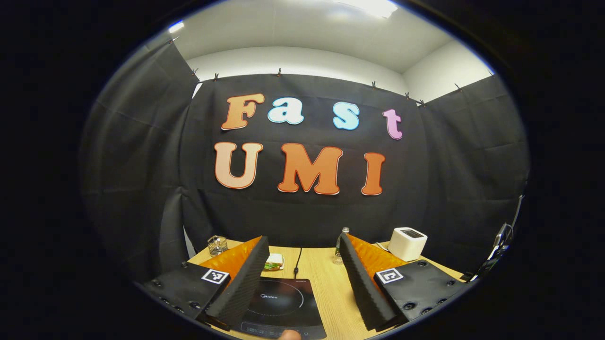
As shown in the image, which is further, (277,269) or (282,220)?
(282,220)

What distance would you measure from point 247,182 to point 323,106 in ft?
2.405

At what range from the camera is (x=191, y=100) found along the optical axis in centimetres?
81.8

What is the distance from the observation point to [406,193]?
0.909 metres

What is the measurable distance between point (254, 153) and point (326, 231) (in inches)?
27.70

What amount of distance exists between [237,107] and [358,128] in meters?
0.830

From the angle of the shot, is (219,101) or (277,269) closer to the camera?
(277,269)

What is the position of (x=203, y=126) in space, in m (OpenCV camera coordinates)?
(-0.692, -0.361, 0.868)

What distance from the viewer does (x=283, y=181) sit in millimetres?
885

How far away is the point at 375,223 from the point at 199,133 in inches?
55.89

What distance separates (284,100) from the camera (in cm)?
90.3

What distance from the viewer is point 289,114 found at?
0.909m

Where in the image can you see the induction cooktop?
(283, 302)

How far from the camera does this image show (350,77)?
3.639 feet

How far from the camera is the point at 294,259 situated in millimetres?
642

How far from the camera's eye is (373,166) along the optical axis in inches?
35.53

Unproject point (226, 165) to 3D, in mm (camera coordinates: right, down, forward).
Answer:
(-474, -40, 874)
